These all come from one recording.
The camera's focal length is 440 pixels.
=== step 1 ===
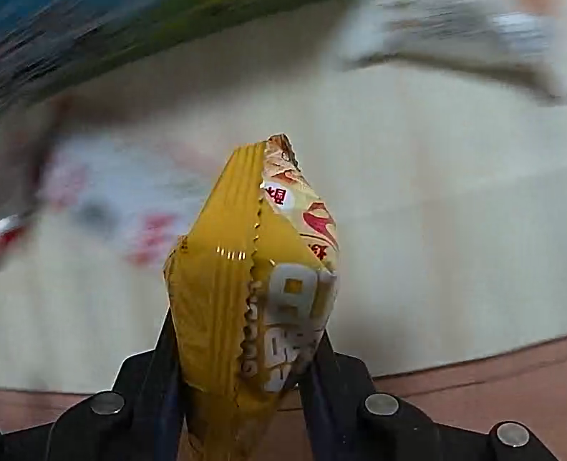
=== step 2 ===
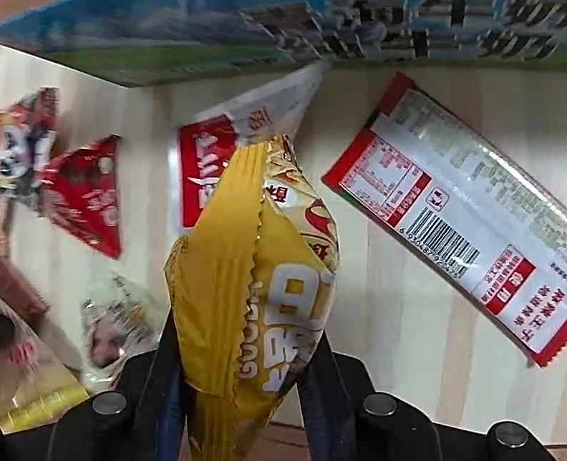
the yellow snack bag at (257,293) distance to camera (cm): 8
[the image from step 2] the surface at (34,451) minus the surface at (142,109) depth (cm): -19
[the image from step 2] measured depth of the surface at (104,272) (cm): 27
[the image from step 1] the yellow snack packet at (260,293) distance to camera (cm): 8
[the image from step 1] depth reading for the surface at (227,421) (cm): 9
